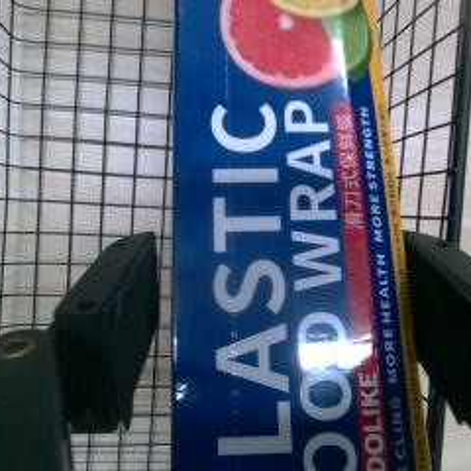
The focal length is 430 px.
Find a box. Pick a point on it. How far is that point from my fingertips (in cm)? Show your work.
Where the fingertips would meet: pixel (274, 260), depth ≈ 11.2 cm
Box: pixel (297, 387), depth ≈ 6.9 cm
Ahead = object depth - fingertip depth = 6.9 - 11.2 = -4.3 cm
Right of the fingertips ≈ 0.0 cm
Down from the fingertips ≈ 1.8 cm
Straight-line distance = √(ahead² + right² + down²) = √((-4.3)² + 0.0² + 1.8²) = 4.7 cm
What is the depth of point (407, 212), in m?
0.194
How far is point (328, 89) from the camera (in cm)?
8.2
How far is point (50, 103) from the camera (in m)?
0.171
